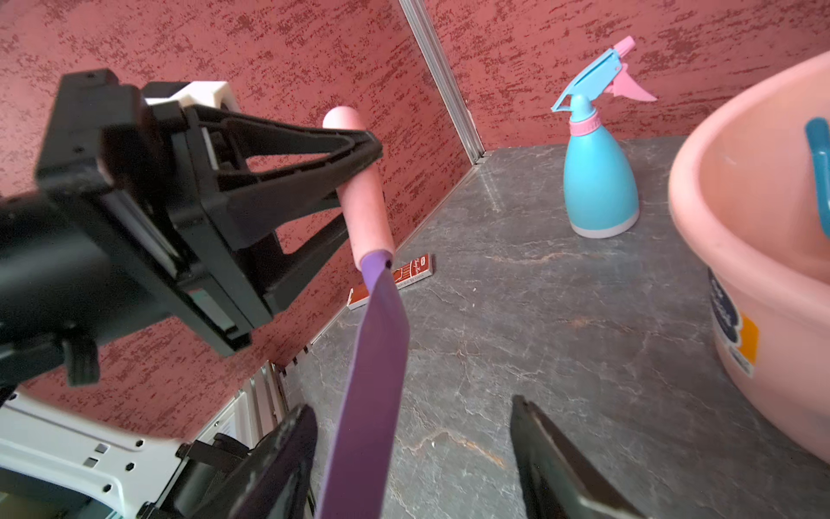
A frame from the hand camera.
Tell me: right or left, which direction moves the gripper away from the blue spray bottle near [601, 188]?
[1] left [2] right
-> 1
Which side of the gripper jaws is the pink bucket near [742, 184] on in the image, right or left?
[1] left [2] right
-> 2
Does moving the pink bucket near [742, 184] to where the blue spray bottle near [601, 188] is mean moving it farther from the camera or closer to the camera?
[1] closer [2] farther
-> 2
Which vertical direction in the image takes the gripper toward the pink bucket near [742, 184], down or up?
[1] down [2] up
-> 2
